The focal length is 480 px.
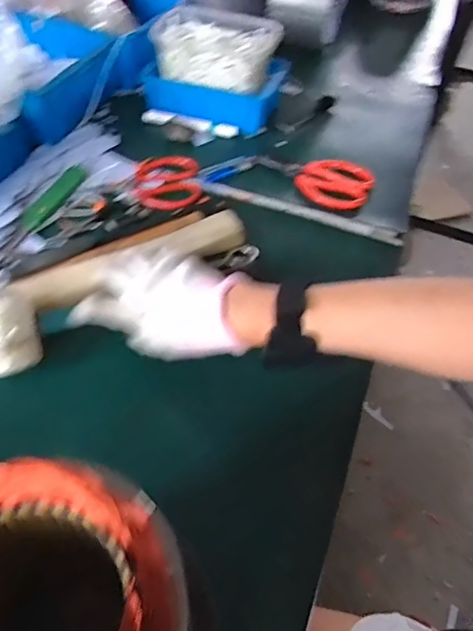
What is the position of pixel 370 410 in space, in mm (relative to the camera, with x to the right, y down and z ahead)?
(355, 250, 1277)

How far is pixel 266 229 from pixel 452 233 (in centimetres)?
109.7

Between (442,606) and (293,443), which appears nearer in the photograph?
(293,443)

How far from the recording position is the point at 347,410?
0.452 metres

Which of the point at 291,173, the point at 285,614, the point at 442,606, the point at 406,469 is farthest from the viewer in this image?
the point at 406,469

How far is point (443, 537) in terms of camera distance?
3.589ft

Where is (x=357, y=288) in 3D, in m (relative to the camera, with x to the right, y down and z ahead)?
(0.083, -0.018, 0.332)

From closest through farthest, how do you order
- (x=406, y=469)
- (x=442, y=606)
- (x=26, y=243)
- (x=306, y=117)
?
(x=26, y=243)
(x=306, y=117)
(x=442, y=606)
(x=406, y=469)

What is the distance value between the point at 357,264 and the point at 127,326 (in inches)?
11.97

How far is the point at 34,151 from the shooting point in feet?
2.164

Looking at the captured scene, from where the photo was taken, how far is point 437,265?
1.615 m

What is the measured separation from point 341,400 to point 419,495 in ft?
2.835

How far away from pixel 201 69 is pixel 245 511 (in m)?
0.589

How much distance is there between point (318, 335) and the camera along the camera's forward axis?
0.341m

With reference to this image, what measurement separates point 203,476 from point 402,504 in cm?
85.7

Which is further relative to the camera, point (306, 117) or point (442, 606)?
point (442, 606)

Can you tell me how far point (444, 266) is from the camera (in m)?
1.595

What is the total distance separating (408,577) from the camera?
105.8 cm

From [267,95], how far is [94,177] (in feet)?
0.951

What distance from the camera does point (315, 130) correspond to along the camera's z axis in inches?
30.77

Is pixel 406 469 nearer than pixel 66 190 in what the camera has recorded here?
No

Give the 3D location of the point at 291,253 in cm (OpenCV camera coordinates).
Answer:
(6.4, -7.2, 56.9)

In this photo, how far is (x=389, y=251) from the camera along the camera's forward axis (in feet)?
2.014
